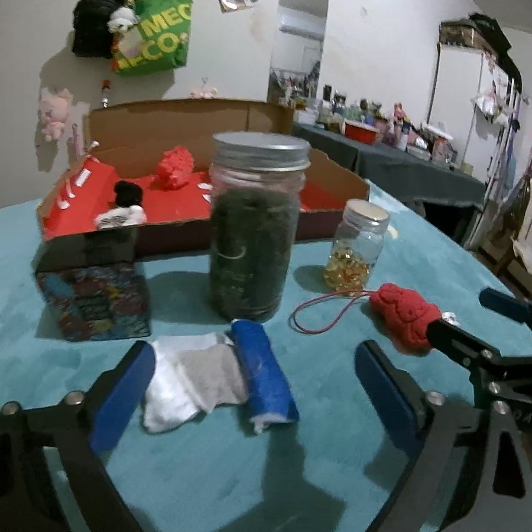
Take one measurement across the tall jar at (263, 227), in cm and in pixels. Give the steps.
Real size ~ 5.1 cm
Endpoints: (211, 221), (295, 231)
Apparent size = sqrt((295 - 211)**2 + (231 - 221)**2) = 85 px
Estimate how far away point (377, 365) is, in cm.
8.4
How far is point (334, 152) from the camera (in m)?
0.897
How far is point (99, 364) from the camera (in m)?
0.144
